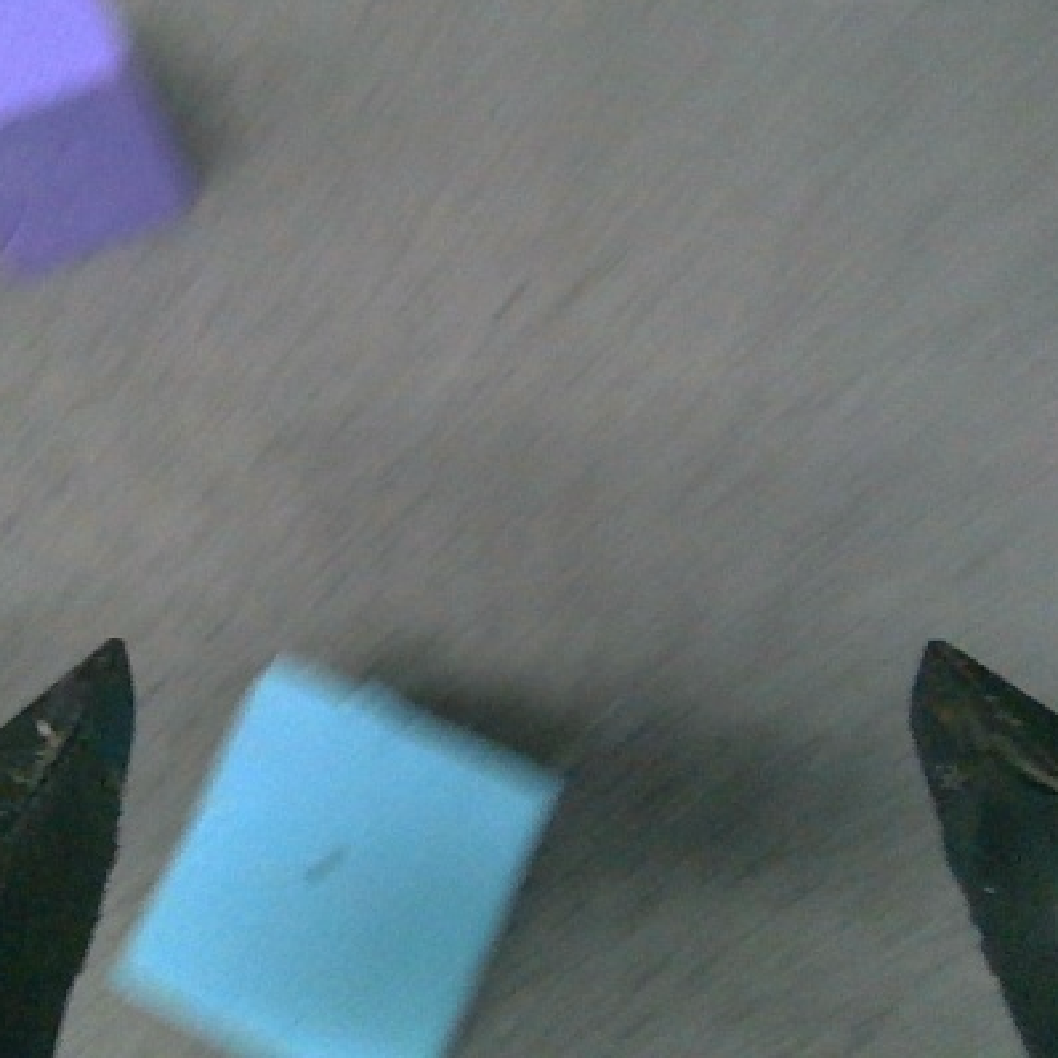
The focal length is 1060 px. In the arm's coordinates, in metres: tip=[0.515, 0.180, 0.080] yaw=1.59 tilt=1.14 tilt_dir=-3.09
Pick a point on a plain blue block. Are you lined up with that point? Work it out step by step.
Plain blue block: pixel (352, 780)
Spot straight below the gripper: (484, 966)
Offset right in the image ≈ -0.027 m
Offset up in the image ≈ 0.024 m
Image right, in the arm's axes = (cos(yaw), sin(yaw)) = (cos(1.59), sin(1.59)) = (-0.019, 1.000)
Image up, in the arm's axes = (-sin(yaw), cos(yaw)) = (-1.000, -0.019)
Move = offset right * image right + offset up * image up = -0.027 * (-0.019, 1.000) + 0.024 * (-1.000, -0.019) = (-0.023, -0.027) m
Target = tip + move = (0.515, 0.180) + (-0.023, -0.027) = (0.492, 0.153) m
Length of the move = sqrt((-0.023)^2 + (-0.027)^2) = 0.035 m
Lined up (within 0.02 m)? 0.035 >= 0.02, so no
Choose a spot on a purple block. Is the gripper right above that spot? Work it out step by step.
Purple block: pixel (22, 99)
Spot straight below the gripper: (484, 966)
Offset right in the image ≈ -0.117 m
Offset up in the image ≈ 0.190 m
Image right, in the arm's axes = (cos(yaw), sin(yaw)) = (cos(1.59), sin(1.59)) = (-0.019, 1.000)
Image up, in the arm's axes = (-sin(yaw), cos(yaw)) = (-1.000, -0.019)
Move = offset right * image right + offset up * image up = -0.117 * (-0.019, 1.000) + 0.190 * (-1.000, -0.019) = (-0.188, -0.121) m
Target = tip + move = (0.515, 0.180) + (-0.188, -0.121) = (0.327, 0.059) m
Length of the move = sqrt((-0.188)^2 + (-0.121)^2) = 0.224 m
Lined up (within 0.02 m)? 0.224 >= 0.02, so no
